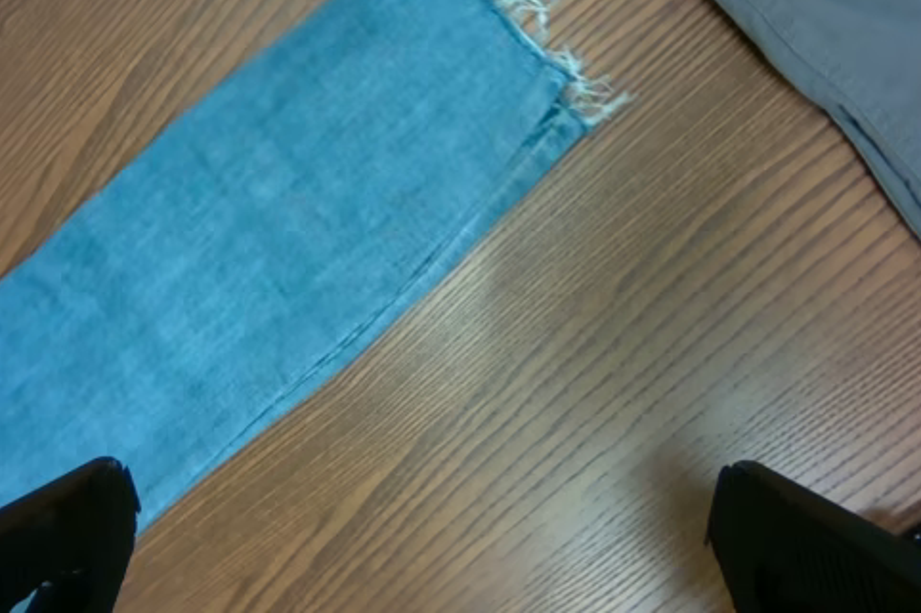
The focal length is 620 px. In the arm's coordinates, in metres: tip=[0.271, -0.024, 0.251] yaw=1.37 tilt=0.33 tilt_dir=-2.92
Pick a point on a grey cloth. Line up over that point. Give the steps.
Grey cloth: pixel (889, 10)
Where the gripper would land: (490, 270)
Offset right in the picture ≈ 0.186 m
Offset up in the picture ≈ 0.131 m
Picture right, in the arm's axes = (cos(yaw), sin(yaw)) = (cos(1.37), sin(1.37)) = (0.199, 0.980)
Picture up, in the arm's axes = (-sin(yaw), cos(yaw)) = (-0.980, 0.199)
Move = offset right * picture right + offset up * picture up = 0.186 * (0.199, 0.980) + 0.131 * (-0.980, 0.199) = (-0.091, 0.208) m
Goal = tip + move = (0.271, -0.024) + (-0.091, 0.208) = (0.180, 0.184) m
Distance to move = sqrt((-0.091)^2 + 0.208^2) = 0.227 m
Already lined up (within 0.02 m)? 0.227 >= 0.02, so no
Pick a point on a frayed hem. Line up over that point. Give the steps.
Frayed hem: pixel (595, 100)
Where the gripper would land: (490, 270)
Offset right in the picture ≈ 0.055 m
Offset up in the picture ≈ 0.094 m
Picture right, in the arm's axes = (cos(yaw), sin(yaw)) = (cos(1.37), sin(1.37)) = (0.199, 0.980)
Picture up, in the arm's axes = (-sin(yaw), cos(yaw)) = (-0.980, 0.199)
Move = offset right * picture right + offset up * picture up = 0.055 * (0.199, 0.980) + 0.094 * (-0.980, 0.199) = (-0.081, 0.073) m
Goal = tip + move = (0.271, -0.024) + (-0.081, 0.073) = (0.190, 0.049) m
Distance to move = sqrt((-0.081)^2 + 0.073^2) = 0.109 m
Already lined up (within 0.02 m)? 0.109 >= 0.02, so no
